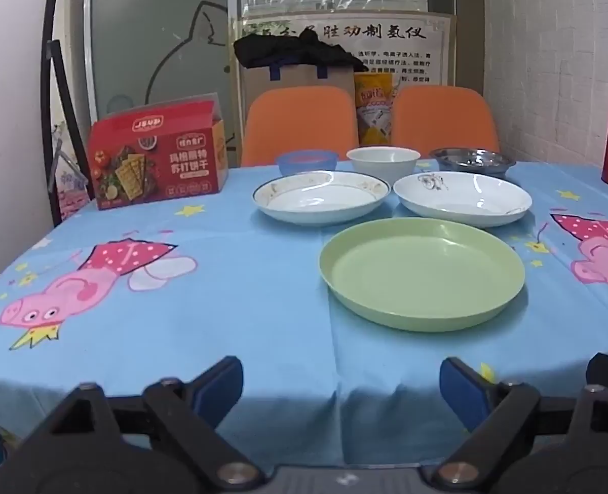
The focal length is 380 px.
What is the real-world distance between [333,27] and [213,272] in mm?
1413

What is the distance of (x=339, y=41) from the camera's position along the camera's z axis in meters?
1.42

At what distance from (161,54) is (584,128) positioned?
5.510 ft

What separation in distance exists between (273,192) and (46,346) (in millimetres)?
350

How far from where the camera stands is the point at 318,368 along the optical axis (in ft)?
0.75

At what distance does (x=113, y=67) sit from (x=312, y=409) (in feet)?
6.16

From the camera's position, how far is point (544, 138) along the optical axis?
1.00 m

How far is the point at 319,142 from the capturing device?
1.10 meters

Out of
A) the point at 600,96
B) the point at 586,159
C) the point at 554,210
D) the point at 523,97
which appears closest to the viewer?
the point at 554,210

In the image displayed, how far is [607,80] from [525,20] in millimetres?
497

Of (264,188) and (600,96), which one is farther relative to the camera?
(600,96)

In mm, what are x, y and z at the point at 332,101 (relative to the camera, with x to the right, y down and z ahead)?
(78, -442, 1085)

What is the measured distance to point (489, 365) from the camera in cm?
21.2

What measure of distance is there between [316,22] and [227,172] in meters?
1.08

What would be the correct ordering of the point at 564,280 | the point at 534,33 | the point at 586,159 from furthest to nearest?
1. the point at 534,33
2. the point at 586,159
3. the point at 564,280

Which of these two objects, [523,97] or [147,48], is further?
[147,48]

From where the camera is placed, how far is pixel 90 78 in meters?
1.53

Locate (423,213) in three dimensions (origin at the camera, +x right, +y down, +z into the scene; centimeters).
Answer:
(13.3, -3.9, 40.5)

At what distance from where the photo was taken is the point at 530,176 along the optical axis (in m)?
0.60

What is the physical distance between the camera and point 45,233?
2.455ft

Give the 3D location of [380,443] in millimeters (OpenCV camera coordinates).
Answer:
(45, 123, 209)

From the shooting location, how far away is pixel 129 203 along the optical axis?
59.5 cm

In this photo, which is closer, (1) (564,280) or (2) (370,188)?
(1) (564,280)
